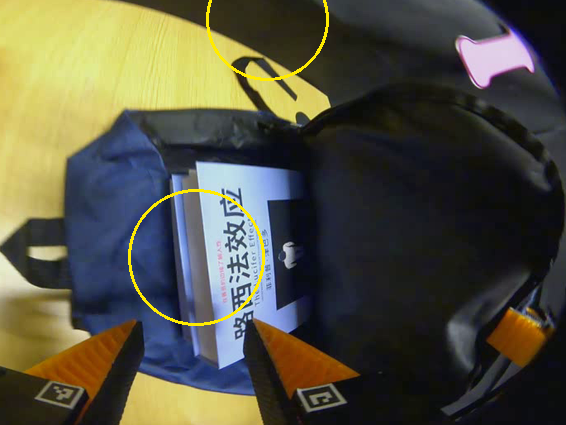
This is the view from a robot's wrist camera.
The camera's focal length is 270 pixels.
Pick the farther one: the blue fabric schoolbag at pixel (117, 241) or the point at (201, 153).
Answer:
the point at (201, 153)
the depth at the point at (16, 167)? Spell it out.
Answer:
thirteen centimetres
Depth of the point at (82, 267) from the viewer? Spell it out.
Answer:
fifteen centimetres
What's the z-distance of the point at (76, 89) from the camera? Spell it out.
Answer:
seventeen centimetres
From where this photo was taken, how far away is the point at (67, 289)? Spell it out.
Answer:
fifteen centimetres
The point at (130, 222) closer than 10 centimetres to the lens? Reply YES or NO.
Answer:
NO
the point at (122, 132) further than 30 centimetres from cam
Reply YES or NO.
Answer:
NO
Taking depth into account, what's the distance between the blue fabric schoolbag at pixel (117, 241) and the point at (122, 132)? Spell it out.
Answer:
ten centimetres
